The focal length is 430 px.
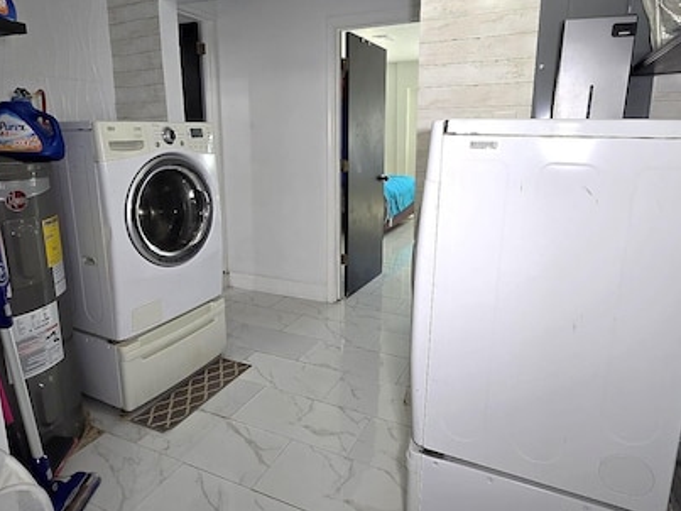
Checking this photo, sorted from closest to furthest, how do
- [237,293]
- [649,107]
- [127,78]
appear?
1. [649,107]
2. [127,78]
3. [237,293]

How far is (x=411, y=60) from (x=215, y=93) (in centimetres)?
386

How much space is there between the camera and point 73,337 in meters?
1.99

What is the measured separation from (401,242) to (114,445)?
3777 millimetres

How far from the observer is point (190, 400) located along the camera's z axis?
222 cm

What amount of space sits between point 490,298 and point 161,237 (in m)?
1.70

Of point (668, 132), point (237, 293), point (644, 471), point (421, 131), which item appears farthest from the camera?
point (237, 293)

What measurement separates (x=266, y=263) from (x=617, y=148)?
296 centimetres

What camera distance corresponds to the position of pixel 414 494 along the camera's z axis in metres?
1.34

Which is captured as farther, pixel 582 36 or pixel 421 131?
pixel 421 131

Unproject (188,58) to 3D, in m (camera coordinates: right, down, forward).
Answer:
(-1.21, -1.58, 3.37)

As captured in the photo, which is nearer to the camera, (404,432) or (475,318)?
(475,318)

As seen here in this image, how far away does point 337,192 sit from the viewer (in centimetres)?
321

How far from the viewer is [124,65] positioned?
2.72 meters

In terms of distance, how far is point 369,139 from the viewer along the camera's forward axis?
3469 millimetres

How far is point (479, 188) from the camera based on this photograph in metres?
1.03

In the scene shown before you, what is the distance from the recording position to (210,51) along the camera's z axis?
328 cm

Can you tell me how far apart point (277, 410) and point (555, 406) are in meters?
1.39

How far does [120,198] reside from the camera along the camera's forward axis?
1817 mm

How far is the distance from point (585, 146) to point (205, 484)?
1.70 meters

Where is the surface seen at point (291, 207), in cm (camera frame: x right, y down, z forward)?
(-38, -39, 336)

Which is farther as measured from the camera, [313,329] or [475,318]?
[313,329]

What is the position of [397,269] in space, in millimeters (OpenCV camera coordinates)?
(560, 119, 4218)
